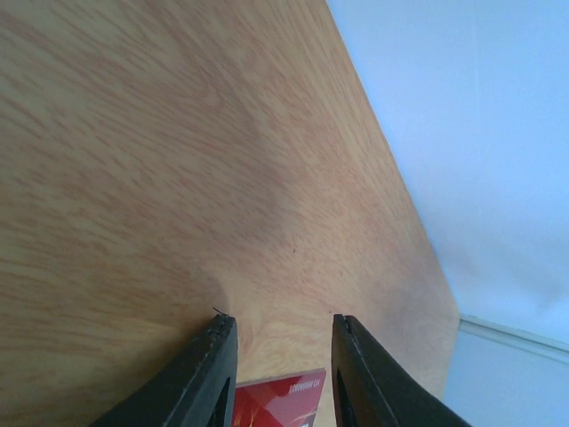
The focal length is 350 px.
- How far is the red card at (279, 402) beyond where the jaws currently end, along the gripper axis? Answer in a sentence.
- Only counting the approach direction, the red card at (279, 402) is forward of the fingertip plane by 17 mm.
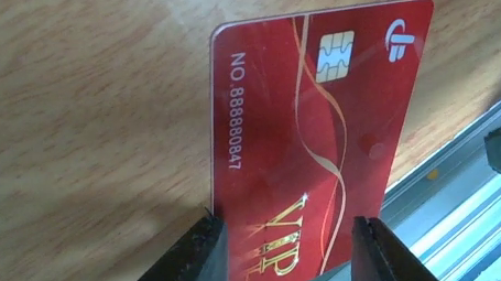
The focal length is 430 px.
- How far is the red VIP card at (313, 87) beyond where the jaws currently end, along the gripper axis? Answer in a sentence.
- Only counting the approach direction, the red VIP card at (313, 87) is forward of the fingertip plane by 10 mm.
